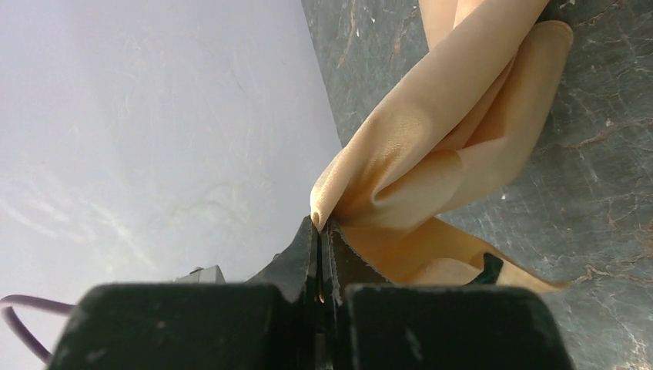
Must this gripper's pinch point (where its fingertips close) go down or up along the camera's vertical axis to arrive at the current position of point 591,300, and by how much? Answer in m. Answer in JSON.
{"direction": "down", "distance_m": 0.066}

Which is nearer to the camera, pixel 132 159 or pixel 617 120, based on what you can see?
pixel 617 120

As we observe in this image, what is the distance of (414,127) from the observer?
149 millimetres

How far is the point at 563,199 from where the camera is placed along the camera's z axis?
236 mm

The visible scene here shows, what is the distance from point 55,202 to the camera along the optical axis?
0.59 metres

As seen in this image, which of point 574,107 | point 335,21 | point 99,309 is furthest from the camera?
point 335,21

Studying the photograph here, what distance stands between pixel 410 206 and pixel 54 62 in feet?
2.30

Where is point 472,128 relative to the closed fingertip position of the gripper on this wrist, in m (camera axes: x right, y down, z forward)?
(0.089, -0.051, 0.048)

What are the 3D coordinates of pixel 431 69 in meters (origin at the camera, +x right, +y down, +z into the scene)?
(0.052, -0.056, 0.161)

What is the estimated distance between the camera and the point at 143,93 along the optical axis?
2.037ft

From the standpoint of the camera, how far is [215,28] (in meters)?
0.65

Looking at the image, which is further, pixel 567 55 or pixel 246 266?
pixel 246 266

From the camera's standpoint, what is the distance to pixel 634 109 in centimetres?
18.2

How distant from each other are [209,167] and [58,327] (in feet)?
1.25

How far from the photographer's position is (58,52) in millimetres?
580

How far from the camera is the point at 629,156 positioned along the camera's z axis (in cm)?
19.0

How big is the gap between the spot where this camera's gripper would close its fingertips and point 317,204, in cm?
1.7

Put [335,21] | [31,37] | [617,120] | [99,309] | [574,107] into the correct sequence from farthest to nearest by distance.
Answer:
[31,37] > [335,21] > [574,107] > [617,120] > [99,309]

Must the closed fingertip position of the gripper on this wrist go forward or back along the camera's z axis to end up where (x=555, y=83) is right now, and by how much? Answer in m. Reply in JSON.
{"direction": "forward", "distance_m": 0.059}

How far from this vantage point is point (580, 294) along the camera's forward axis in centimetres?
24.6

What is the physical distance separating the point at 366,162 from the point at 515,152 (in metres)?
0.12

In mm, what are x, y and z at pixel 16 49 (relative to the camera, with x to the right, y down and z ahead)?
(-524, -232, 563)

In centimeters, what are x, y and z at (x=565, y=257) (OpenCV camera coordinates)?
(18.1, 5.4, 24.8)

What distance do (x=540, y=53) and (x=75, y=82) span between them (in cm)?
70.4

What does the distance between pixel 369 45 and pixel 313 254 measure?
391mm

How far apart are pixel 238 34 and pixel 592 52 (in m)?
0.62

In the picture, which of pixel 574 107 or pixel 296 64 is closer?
pixel 574 107
